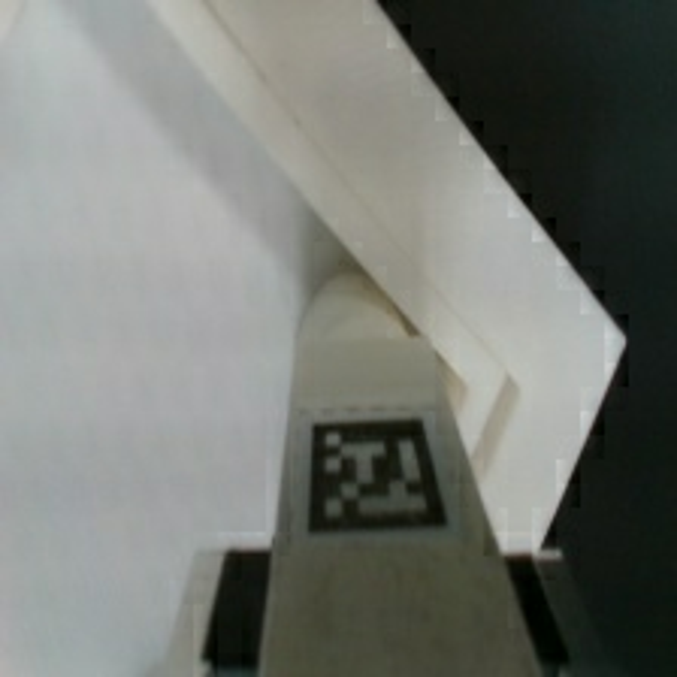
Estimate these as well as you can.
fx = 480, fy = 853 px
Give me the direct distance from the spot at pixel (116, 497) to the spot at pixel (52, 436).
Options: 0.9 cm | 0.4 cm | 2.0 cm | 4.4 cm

2.0 cm

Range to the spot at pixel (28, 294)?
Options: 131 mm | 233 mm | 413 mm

131 mm

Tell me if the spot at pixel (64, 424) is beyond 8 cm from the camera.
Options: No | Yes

Yes

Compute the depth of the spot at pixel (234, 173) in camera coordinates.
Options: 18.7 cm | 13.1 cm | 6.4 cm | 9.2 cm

13.1 cm

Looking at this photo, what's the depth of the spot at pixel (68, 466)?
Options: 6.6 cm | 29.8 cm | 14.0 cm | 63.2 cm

14.0 cm

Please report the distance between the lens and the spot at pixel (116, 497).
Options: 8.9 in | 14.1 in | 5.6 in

5.6 in

